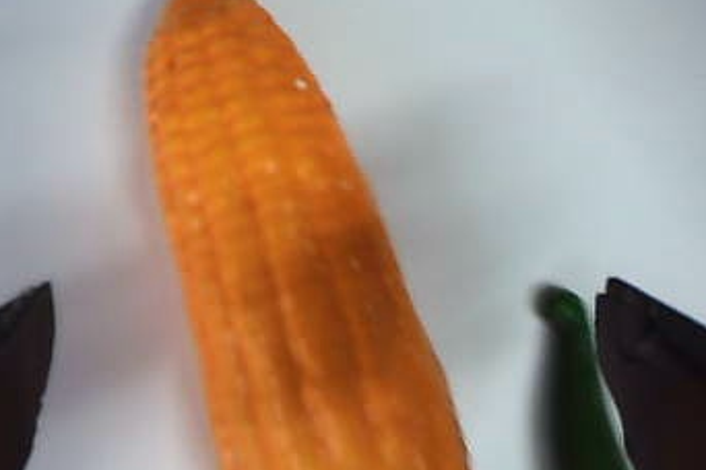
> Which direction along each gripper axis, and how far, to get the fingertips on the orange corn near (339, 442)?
2 millimeters to the right, 44 millimeters down, 27 millimeters forward
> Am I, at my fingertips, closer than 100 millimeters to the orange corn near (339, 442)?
Yes
